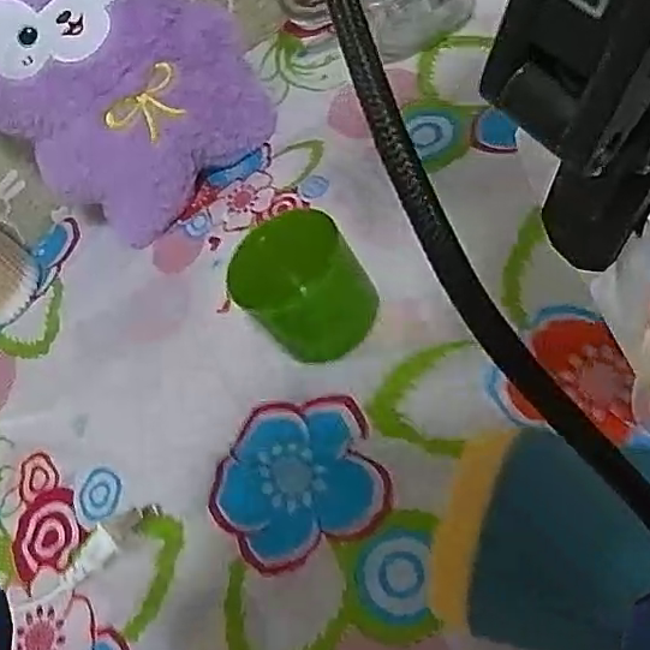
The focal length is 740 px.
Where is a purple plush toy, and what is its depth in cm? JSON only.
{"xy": [69, 45], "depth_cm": 34.3}
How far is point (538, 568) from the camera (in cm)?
19.0
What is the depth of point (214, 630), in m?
0.285
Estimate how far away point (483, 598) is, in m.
0.197
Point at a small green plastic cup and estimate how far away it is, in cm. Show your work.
Position in the image: (296, 273)
Edge pixels: (260, 225), (342, 354)
Size in the image = √((342 - 260)² + (354 - 225)²) = 153 px
Real size ≈ 6.7 cm
Distance from the camera = focal length × real size / size in the image = 740 × 6.7 / 153 = 32.4 cm
